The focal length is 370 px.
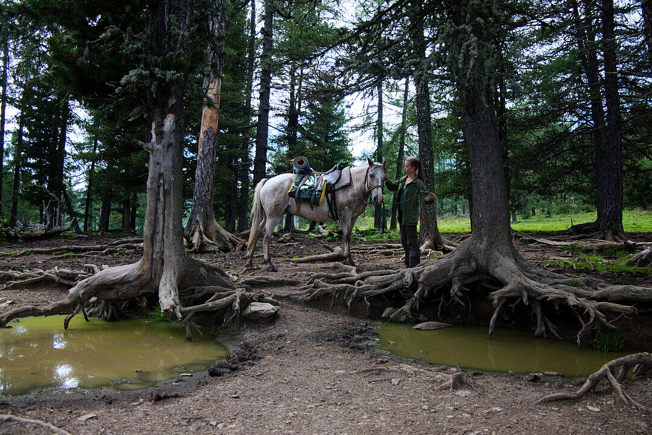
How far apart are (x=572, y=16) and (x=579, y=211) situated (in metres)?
43.5

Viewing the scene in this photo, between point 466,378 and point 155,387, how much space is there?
114 inches

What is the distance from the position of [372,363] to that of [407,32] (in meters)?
5.41

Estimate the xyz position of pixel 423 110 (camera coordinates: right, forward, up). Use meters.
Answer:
(2.72, 10.30, 2.98)

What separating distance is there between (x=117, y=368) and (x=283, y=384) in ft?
5.89

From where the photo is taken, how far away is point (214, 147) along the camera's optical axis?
13.4 metres

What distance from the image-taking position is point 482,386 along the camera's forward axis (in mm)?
3377

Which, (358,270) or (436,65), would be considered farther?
(358,270)

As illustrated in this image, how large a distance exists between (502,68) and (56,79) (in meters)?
7.12

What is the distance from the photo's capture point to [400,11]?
6.53 metres

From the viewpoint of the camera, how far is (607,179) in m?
12.2

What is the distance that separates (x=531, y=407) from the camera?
9.49 ft

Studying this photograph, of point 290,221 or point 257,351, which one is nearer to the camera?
point 257,351

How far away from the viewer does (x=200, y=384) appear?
3.48 m

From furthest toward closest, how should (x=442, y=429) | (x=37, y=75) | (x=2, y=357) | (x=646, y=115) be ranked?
(x=646, y=115) > (x=37, y=75) > (x=2, y=357) > (x=442, y=429)

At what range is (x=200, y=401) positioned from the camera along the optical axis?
309 centimetres

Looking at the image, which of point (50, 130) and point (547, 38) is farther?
point (50, 130)

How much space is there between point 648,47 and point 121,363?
365 inches

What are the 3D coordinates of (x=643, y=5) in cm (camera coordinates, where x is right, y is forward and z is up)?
(536, 626, 359)

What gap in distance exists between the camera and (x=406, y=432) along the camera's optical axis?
253cm

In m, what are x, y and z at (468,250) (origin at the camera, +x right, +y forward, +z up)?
(2.30, 5.96, -0.53)

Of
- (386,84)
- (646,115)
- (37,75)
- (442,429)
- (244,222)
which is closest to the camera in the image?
(442,429)

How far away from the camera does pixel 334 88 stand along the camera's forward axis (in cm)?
736
